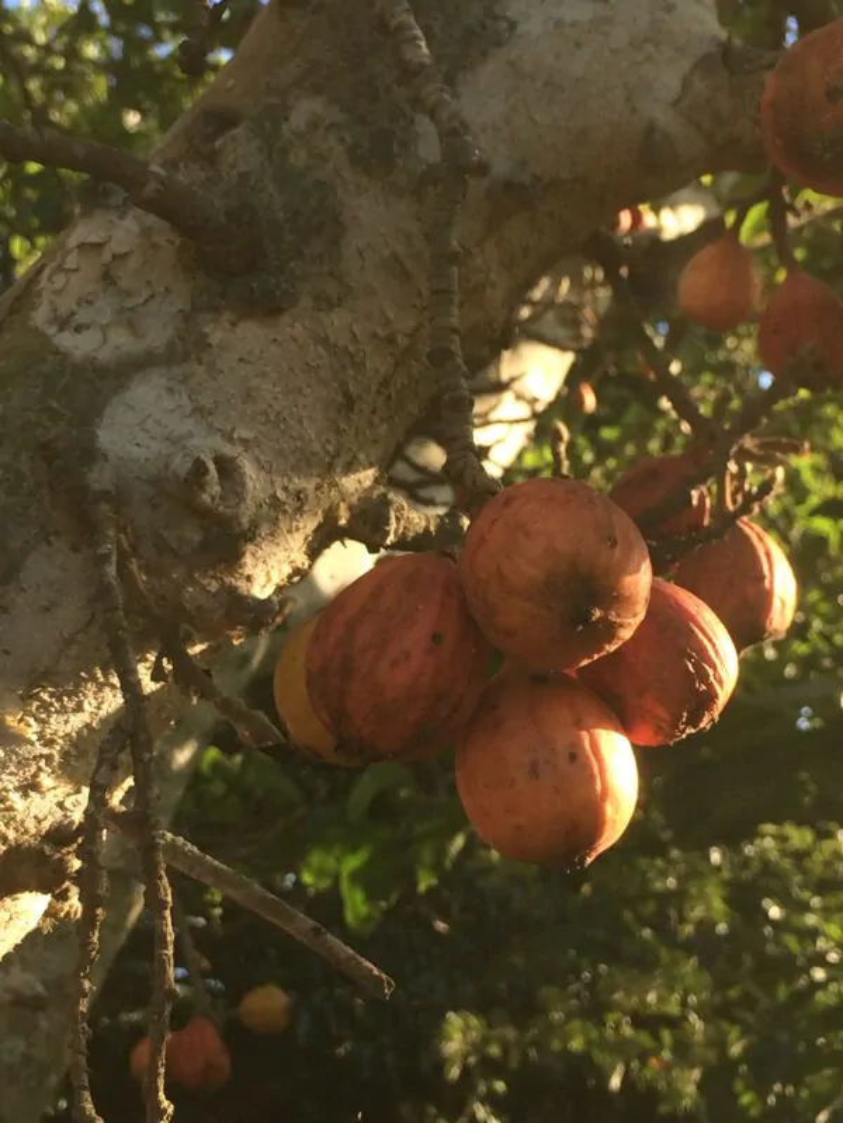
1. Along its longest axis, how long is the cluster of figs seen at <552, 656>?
10.8 cm
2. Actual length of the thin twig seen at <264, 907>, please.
5.7 cm
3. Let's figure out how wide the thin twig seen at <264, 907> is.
0.4 cm
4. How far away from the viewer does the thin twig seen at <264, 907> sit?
31.5 cm
